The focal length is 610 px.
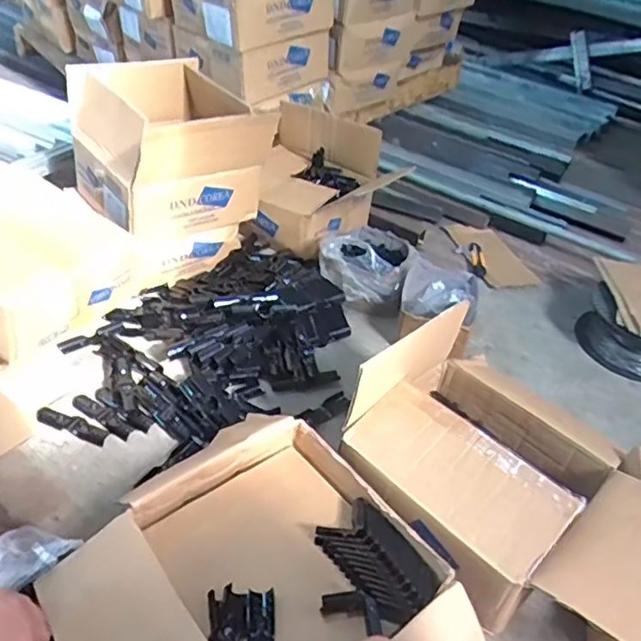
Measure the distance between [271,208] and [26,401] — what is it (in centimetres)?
67.3

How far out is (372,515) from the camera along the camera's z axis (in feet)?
2.724

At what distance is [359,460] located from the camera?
87.5 centimetres

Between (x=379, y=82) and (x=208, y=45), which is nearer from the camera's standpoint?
(x=208, y=45)

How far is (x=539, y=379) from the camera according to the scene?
49.43 inches

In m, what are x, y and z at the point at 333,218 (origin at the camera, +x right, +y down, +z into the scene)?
(0.032, -0.248, 1.482)

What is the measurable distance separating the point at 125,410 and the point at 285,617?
47.0 centimetres

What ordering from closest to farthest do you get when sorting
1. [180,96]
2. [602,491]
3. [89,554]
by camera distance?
[89,554], [602,491], [180,96]

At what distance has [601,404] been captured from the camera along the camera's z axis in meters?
1.207

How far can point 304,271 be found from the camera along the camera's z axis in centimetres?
134.8

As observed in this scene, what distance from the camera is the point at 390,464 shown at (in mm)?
853

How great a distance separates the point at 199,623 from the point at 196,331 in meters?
0.586

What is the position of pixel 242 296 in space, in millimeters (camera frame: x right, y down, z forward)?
(-156, -47, 1220)

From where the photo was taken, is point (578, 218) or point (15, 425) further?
point (578, 218)

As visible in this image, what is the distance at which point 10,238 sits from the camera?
1002 millimetres

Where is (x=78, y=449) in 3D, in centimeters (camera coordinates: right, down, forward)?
(-39.5, 21.1, 99.5)

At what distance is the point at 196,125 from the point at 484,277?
0.779m

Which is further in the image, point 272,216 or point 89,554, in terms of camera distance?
point 272,216

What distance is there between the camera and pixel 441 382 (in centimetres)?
108.1

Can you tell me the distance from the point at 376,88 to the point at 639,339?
1.083m

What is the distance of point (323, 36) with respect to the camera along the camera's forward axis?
5.046ft

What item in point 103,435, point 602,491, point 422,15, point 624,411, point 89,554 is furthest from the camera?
point 422,15

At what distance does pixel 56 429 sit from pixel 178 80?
31.43 inches
